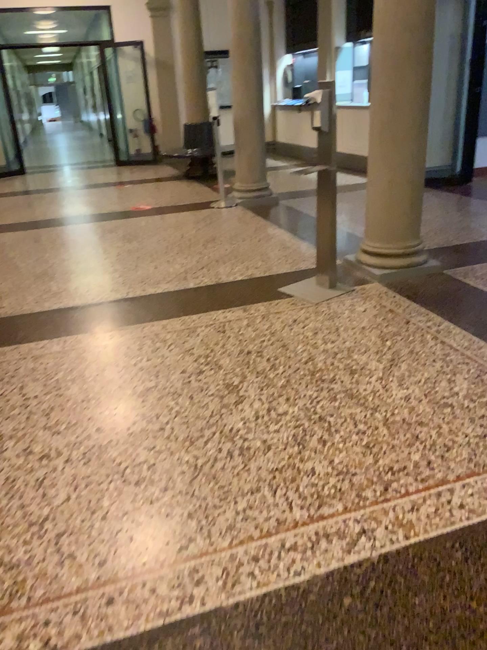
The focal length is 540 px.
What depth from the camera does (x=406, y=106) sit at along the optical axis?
11.7 feet

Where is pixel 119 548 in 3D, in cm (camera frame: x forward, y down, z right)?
(174, 74, -40)

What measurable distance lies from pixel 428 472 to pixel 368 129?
2.56 m

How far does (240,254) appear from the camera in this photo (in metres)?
4.67

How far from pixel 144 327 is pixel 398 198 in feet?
6.47

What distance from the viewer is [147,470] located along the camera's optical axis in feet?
6.86

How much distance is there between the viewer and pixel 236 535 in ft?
5.73

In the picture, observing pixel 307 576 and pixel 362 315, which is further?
pixel 362 315

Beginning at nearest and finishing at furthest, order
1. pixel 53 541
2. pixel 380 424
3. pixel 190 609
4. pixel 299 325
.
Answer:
pixel 190 609
pixel 53 541
pixel 380 424
pixel 299 325

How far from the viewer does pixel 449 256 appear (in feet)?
13.9

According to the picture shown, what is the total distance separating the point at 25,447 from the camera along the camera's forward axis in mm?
2289

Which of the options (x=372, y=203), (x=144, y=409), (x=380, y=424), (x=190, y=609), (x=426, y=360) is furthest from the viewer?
(x=372, y=203)

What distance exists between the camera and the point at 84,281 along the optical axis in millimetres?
4301

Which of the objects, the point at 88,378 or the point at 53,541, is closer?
the point at 53,541

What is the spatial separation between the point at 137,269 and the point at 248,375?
6.87 feet

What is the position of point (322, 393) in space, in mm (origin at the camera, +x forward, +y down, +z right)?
(2564, 359, 379)

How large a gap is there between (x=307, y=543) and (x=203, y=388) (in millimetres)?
1098

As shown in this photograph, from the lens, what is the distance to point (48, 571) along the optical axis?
167 cm

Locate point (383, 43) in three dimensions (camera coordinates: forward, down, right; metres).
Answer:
(3.54, -1.80, 0.92)

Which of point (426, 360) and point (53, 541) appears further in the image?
point (426, 360)

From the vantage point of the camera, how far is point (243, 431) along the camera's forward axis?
7.52 ft

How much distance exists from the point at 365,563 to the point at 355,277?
2614 mm

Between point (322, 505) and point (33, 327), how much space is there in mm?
2416
